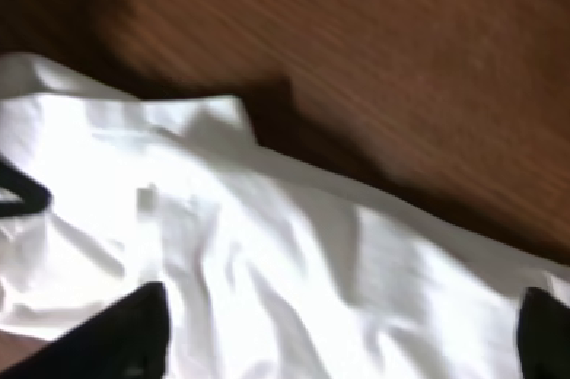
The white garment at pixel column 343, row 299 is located one hundred fifty-three millimetres from the end effector's fingertips.
